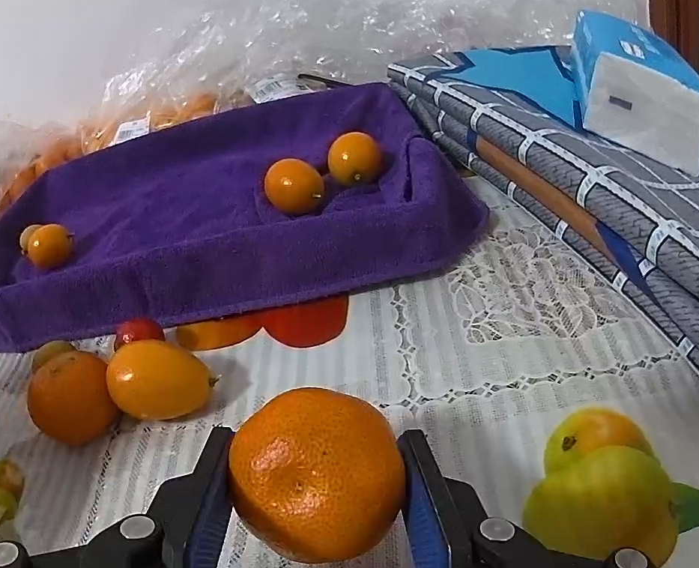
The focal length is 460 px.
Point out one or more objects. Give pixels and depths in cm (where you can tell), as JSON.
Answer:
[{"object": "soft tissue pack", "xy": [639, 91], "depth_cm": 21.5}, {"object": "mandarin", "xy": [317, 473], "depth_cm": 9.2}, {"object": "lace-patterned tablecloth", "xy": [497, 339]}]

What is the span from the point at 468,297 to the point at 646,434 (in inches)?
3.68

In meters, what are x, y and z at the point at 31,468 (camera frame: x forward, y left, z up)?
(0.155, 0.139, -0.079)

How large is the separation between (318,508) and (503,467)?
71 mm

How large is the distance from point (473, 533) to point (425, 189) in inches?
6.05

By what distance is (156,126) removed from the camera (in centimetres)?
40.6

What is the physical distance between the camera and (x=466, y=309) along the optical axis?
188mm

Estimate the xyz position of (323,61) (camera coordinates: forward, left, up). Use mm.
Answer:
(398, 21, 210)

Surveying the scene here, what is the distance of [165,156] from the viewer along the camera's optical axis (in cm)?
36.2

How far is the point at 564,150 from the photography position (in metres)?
0.19

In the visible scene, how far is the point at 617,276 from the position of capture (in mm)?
177

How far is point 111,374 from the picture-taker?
0.16 meters

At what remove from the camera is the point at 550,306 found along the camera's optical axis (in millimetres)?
183

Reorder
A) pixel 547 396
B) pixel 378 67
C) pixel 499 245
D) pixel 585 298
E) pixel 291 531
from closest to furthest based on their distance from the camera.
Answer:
pixel 291 531 < pixel 547 396 < pixel 585 298 < pixel 499 245 < pixel 378 67

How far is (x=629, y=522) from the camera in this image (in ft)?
0.35

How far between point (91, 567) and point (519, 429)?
131 mm

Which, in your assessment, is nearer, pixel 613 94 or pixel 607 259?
pixel 607 259

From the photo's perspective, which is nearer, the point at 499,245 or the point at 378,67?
the point at 499,245
